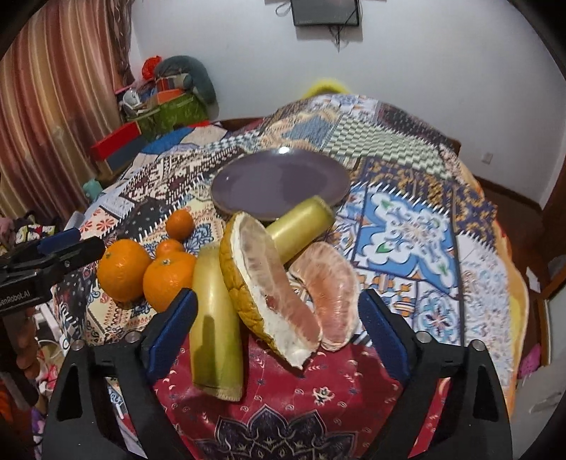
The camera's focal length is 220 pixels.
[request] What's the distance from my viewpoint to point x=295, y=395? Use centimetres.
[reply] 12 centimetres
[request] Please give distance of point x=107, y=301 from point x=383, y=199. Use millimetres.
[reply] 359 millimetres
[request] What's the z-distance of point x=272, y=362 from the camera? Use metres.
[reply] 0.14 metres
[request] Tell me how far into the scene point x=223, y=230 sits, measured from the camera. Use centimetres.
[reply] 26 centimetres
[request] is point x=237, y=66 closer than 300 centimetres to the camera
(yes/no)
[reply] Yes
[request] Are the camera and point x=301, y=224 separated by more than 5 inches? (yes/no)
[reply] Yes
